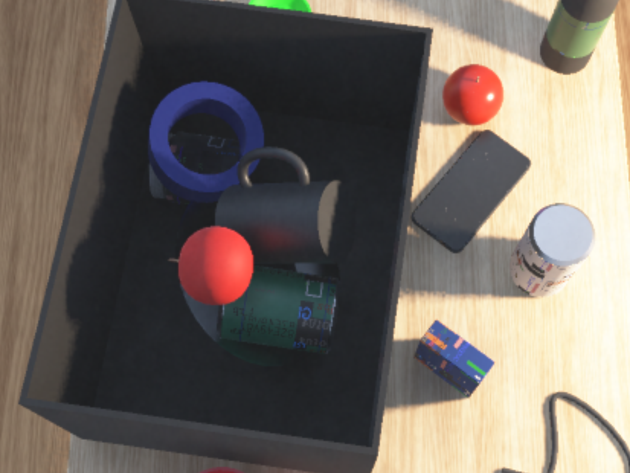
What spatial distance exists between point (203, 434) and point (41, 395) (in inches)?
5.82

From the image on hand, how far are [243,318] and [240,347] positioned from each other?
66 mm

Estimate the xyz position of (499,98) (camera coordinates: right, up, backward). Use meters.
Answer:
(0.204, 0.153, -1.107)

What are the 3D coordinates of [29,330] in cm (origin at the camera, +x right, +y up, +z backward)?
(-52.2, -17.2, -185.1)

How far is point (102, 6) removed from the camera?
2.069m

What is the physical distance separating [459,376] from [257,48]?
0.388 m

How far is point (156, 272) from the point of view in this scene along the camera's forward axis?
1.096m

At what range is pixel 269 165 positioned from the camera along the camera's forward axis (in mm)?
1135

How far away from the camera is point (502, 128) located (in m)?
1.149

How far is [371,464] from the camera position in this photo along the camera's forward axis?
883mm

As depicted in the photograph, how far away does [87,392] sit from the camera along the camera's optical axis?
1.021 metres

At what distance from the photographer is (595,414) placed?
103.5 centimetres

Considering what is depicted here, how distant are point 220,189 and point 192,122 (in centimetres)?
21.3

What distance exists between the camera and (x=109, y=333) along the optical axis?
1.073 metres
